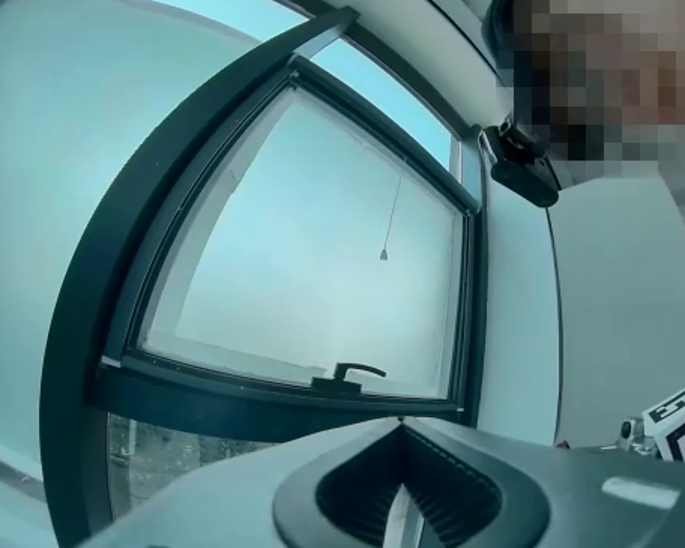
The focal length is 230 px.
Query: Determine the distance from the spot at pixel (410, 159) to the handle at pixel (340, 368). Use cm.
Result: approximately 66.3 cm
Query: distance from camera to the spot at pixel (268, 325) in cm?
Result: approximately 46.4 cm
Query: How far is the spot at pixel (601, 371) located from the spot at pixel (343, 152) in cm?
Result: approximately 95.1 cm
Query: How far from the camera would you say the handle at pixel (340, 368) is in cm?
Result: approximately 47.3 cm
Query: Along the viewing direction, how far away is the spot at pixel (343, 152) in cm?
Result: approximately 67.0 cm
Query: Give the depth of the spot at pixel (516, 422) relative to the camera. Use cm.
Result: approximately 43.9 cm
